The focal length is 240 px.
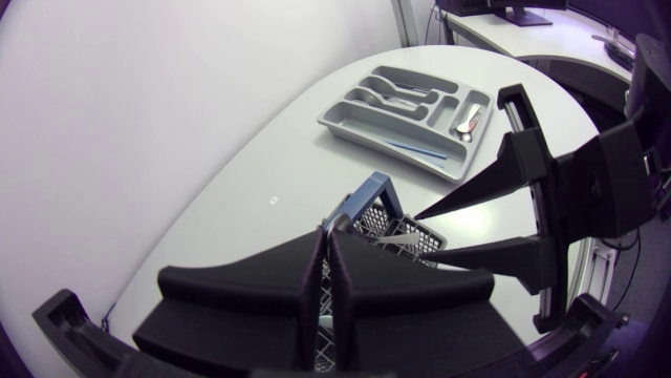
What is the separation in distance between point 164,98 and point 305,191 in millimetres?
448

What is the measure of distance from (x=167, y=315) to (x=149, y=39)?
0.660m

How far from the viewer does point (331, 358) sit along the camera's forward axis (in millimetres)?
193

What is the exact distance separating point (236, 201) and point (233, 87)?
1.095ft

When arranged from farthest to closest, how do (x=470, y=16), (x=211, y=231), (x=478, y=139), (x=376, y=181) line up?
(x=470, y=16) → (x=211, y=231) → (x=478, y=139) → (x=376, y=181)

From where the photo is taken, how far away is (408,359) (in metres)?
0.027

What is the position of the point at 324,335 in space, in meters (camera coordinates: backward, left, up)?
(-0.211, 0.001, -0.175)

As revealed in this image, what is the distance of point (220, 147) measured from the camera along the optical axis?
26.69 inches

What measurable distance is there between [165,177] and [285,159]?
1.186ft

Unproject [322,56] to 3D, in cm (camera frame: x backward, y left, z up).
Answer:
(-83.3, 1.3, 44.0)

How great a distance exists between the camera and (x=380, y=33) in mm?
1017

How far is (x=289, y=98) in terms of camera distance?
2.627 ft

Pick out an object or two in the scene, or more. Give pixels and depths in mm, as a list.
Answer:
- grey drawer organizer [414, 110]: 516 mm

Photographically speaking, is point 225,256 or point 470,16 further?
point 470,16

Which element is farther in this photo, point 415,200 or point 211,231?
point 211,231

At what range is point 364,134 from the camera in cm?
48.1

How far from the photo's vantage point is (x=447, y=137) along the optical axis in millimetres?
420

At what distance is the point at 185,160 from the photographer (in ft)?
1.978
